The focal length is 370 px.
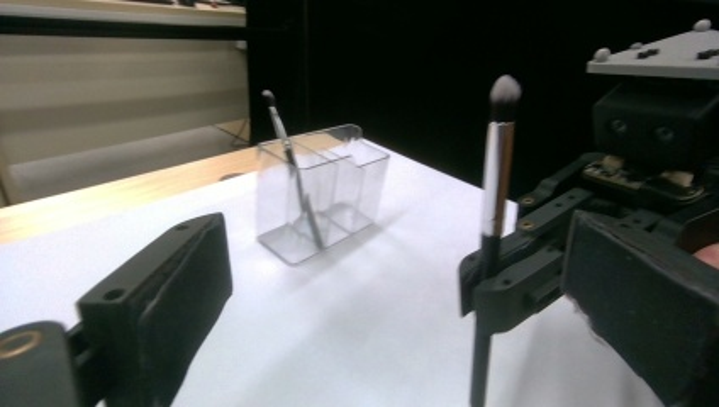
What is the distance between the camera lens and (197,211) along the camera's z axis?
38.9 centimetres

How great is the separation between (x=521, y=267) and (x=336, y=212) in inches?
8.97

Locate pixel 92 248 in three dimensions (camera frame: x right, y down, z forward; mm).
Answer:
(-232, 38, 317)

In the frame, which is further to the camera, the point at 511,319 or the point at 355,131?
the point at 355,131

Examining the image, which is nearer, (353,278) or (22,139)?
(353,278)

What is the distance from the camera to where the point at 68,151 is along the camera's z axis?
50.16 inches

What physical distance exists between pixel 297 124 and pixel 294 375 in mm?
1352

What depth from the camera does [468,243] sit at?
423 millimetres

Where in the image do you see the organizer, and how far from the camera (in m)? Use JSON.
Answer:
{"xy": [339, 185], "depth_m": 0.337}

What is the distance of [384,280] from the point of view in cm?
34.4

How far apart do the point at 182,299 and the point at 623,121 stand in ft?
0.652

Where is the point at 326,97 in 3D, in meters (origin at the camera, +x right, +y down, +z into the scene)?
(-0.129, -0.409, 1.411)

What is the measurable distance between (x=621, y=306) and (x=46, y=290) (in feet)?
1.150

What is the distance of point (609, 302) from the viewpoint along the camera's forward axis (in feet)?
0.256

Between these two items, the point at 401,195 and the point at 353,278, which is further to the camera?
the point at 401,195

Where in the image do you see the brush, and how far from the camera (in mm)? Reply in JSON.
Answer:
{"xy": [496, 170], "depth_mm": 129}

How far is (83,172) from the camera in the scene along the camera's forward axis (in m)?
1.473

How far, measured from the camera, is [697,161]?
0.157 meters

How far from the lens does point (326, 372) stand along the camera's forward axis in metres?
0.254
